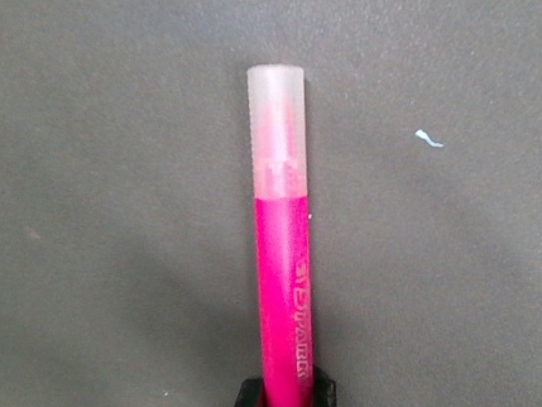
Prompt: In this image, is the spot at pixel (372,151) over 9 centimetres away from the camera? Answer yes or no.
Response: Yes.

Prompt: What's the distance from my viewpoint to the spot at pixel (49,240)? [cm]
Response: It's about 16.6 centimetres away.

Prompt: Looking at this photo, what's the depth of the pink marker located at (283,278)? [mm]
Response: 137 millimetres from the camera.

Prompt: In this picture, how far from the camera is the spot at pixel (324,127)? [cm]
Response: It's about 14.4 centimetres away.

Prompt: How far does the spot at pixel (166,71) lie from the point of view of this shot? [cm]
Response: 15.1 centimetres, roughly.

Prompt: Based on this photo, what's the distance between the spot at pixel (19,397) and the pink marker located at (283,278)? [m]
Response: Around 0.111 metres.

